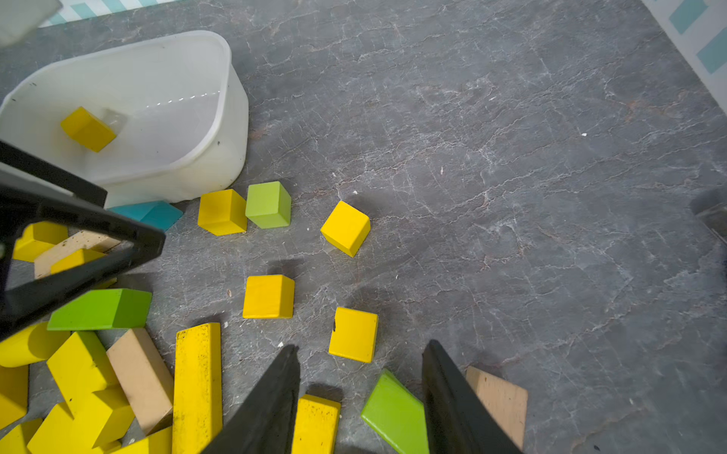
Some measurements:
### Does the cube at (x=269, y=292) have a width below 0.02 m? (Y/N)
N

### Up or down in the image: which way must the yellow block at (x=198, y=372) move to reach the cube at (x=269, y=292)?
up

### Which direction on screen, down or up, brings the cube at (x=269, y=292) to the green block at (x=269, y=197)?
up

